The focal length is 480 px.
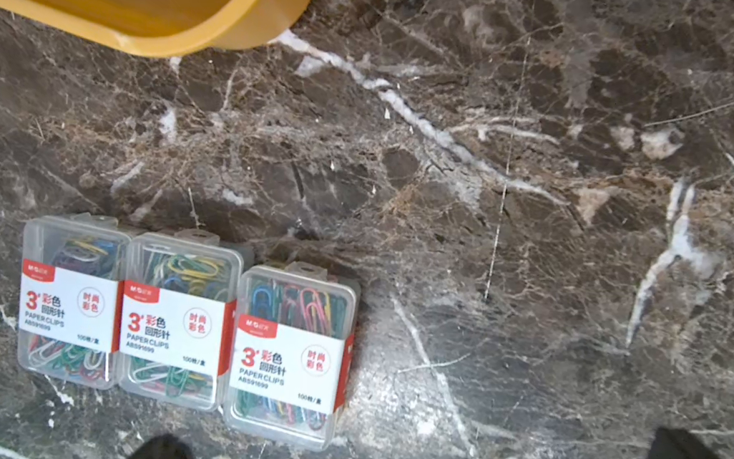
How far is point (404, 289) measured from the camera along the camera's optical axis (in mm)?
227

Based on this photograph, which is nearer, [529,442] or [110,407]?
[529,442]

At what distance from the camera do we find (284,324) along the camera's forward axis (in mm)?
218

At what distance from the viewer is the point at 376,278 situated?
229 mm

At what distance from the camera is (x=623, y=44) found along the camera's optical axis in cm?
18.3

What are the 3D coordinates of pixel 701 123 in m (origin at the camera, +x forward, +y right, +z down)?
(0.181, 0.139, -0.041)

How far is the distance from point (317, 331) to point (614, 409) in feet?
0.448

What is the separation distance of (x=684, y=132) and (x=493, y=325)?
0.113 meters

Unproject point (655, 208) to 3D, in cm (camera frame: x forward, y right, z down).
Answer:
(19.2, 12.4, -0.9)

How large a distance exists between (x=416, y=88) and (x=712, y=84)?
12.3 cm

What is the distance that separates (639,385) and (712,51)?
0.136 metres

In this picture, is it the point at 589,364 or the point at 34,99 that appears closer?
the point at 589,364

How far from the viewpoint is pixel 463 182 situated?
0.210m

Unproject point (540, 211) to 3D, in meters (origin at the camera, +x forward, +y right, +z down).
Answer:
(0.204, 0.077, -0.008)

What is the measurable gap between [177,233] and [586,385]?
0.199 metres

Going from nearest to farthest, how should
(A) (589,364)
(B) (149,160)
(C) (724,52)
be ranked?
(C) (724,52) → (A) (589,364) → (B) (149,160)

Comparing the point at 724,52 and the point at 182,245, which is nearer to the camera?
the point at 724,52

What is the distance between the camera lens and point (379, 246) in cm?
22.6

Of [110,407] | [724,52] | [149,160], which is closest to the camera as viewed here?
[724,52]

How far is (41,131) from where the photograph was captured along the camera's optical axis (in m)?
0.259

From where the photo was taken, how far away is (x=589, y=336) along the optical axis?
209 mm

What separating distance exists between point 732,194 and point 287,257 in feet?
0.652

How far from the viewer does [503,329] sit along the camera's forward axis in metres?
0.218
